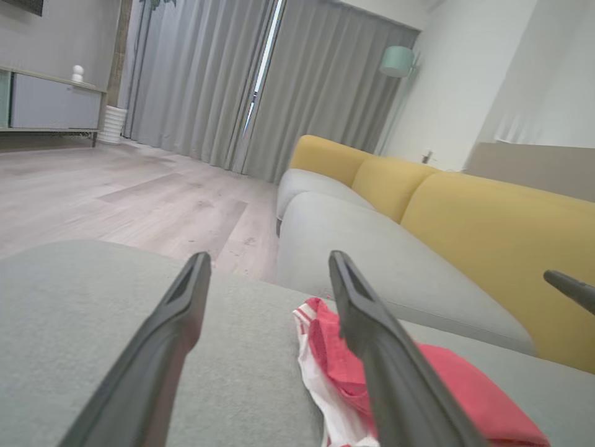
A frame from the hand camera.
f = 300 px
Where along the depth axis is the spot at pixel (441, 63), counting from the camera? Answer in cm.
Approx. 263.2 cm
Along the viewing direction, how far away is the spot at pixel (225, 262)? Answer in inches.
Approx. 51.3 in
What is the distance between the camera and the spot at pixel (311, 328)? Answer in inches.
Approx. 10.9 in
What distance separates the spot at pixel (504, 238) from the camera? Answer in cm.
Approx. 99.2 cm
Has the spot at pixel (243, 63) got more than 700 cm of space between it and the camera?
No
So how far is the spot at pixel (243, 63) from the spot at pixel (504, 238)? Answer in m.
Approx. 3.259 m
